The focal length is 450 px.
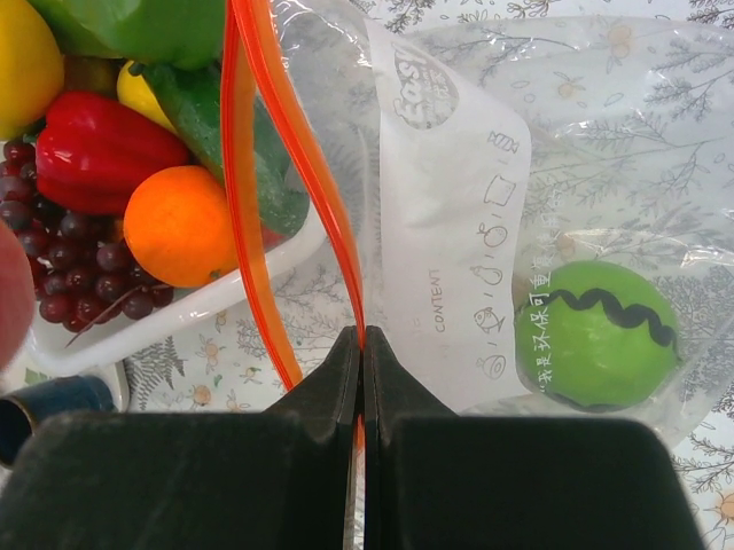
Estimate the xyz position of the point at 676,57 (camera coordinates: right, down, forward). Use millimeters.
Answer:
(185, -134, 268)

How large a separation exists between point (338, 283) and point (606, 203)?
194mm

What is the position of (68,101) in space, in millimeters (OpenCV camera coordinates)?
(-187, -112, 278)

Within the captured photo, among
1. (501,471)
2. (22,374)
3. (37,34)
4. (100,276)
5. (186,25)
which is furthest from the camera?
(22,374)

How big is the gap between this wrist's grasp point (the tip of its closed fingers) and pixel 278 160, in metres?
0.140

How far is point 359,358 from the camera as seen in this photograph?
0.113m

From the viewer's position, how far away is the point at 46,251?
30.5 centimetres

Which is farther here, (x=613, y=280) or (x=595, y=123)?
(x=595, y=123)

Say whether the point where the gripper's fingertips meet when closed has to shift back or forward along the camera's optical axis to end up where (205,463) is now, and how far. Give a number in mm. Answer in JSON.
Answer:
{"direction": "back", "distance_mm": 118}

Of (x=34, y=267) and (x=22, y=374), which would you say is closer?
(x=34, y=267)

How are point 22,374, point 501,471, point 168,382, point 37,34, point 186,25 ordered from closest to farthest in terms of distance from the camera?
point 501,471, point 186,25, point 37,34, point 168,382, point 22,374

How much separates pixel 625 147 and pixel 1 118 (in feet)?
1.265

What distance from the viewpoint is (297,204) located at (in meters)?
0.251

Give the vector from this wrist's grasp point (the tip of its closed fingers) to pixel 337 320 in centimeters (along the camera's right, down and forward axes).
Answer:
(-2.2, 1.2, 20.4)

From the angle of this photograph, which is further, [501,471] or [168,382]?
[168,382]

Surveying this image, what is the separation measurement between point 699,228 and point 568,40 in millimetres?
143

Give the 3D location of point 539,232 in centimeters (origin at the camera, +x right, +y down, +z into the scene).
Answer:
(11.5, -3.2, 30.0)

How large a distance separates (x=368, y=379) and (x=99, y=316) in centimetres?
27.8

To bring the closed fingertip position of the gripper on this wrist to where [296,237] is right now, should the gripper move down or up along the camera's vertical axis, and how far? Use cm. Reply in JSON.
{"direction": "up", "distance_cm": 4.2}

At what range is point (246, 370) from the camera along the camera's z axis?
38.5 centimetres

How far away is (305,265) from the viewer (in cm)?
35.9

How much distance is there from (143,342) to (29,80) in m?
0.166

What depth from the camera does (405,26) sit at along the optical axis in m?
0.319

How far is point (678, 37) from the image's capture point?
0.266 m

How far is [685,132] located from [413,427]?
0.317m

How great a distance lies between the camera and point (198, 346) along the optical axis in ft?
1.313

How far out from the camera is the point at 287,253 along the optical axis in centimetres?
24.6
